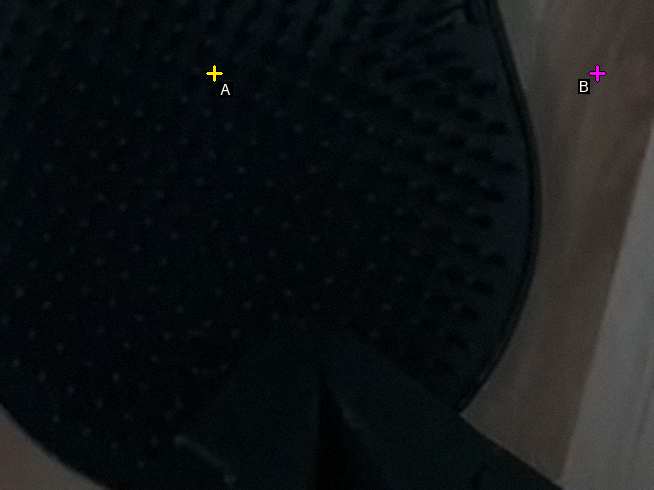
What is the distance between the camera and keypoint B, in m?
0.122 m

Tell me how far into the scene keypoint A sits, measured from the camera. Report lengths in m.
0.113 m

